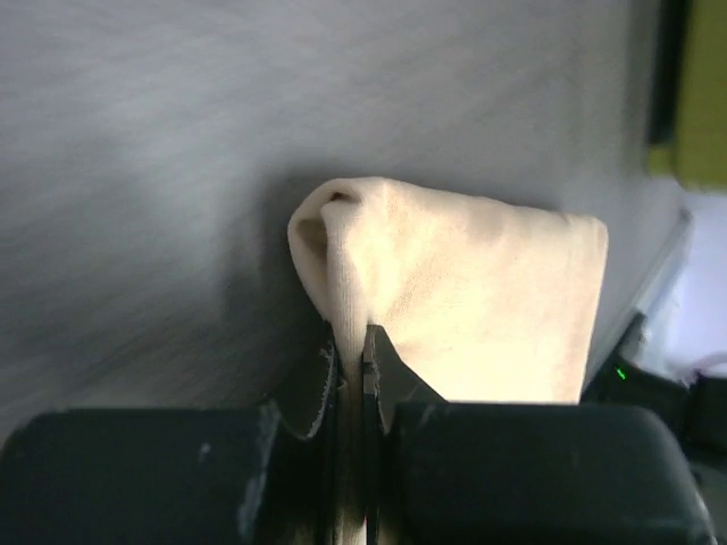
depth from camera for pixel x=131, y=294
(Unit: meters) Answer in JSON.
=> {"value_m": 0.110}
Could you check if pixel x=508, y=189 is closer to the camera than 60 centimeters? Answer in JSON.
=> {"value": true}
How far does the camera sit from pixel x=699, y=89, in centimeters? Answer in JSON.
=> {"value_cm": 32.8}
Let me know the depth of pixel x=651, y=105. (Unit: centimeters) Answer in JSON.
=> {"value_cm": 36.4}
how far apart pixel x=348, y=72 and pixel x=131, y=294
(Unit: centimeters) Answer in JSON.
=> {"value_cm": 9.2}
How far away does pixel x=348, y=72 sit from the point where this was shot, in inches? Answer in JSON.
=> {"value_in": 5.5}
